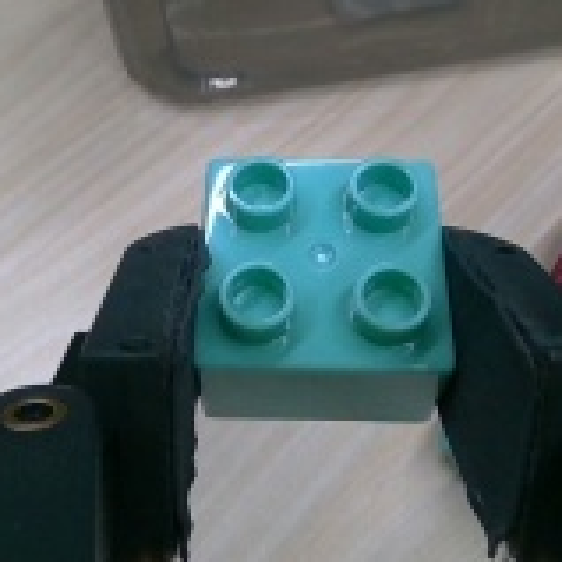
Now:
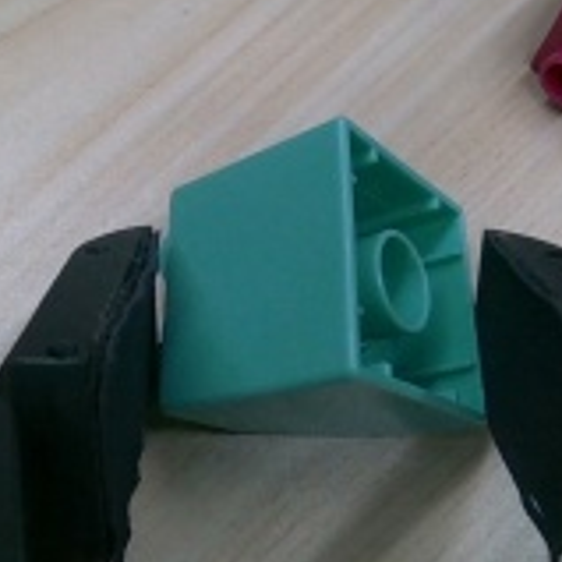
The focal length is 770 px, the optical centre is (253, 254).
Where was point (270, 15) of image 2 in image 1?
hidden
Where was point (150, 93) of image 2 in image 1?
hidden
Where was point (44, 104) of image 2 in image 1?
hidden
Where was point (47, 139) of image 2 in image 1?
hidden
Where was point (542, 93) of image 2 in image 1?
hidden
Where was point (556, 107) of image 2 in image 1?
out of view
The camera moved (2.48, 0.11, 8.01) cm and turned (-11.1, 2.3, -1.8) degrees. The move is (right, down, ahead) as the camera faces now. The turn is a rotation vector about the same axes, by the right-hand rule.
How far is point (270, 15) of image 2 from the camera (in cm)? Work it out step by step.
In image 1: hidden, so can't triangulate
Estimated depth ≈ 13.7 cm
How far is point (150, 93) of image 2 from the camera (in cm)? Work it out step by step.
In image 1: hidden, so can't triangulate
Estimated depth ≈ 12.9 cm
